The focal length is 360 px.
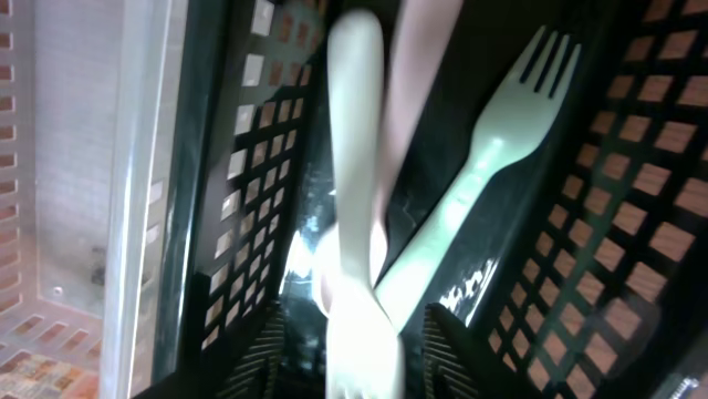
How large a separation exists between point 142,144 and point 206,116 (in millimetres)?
15

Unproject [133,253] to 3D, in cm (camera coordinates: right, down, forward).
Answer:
(-5.1, 1.3, 8.4)

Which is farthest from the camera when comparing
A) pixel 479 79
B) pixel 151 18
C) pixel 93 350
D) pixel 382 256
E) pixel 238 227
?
pixel 93 350

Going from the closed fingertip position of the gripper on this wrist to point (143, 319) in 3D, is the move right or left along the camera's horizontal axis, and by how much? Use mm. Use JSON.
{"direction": "left", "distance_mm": 54}

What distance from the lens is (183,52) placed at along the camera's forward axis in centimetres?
7.4

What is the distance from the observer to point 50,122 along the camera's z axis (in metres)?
0.172

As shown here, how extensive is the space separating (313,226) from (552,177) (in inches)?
4.10

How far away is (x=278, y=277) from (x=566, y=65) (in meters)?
0.152

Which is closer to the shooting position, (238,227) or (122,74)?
(122,74)

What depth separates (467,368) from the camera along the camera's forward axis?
6.6 centimetres

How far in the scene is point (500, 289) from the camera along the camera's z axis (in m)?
0.164

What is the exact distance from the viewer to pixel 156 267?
8.9 centimetres

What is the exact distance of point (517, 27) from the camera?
0.136m

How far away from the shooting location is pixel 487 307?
17.1 cm

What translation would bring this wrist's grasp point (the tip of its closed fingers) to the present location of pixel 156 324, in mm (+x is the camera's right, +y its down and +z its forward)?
(-52, -1, 1)

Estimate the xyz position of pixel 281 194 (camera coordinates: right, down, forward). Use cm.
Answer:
(-2.7, -0.1, 14.2)

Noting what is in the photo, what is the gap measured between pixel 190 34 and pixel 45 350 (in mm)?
208

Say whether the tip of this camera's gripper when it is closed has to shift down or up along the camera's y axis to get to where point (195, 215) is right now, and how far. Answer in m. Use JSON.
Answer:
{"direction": "up", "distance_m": 0.031}

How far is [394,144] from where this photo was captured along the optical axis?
0.144 m

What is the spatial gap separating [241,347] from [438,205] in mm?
108

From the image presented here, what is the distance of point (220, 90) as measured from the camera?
3.09 inches

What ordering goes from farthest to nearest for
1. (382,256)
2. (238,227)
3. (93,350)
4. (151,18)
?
1. (93,350)
2. (382,256)
3. (238,227)
4. (151,18)

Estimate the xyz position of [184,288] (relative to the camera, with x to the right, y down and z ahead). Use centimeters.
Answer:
(-4.2, 2.3, 9.0)

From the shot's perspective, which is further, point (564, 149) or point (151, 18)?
point (564, 149)

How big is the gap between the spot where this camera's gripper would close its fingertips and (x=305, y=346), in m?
0.103

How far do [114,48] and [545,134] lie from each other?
0.188 metres

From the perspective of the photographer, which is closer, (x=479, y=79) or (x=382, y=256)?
(x=479, y=79)
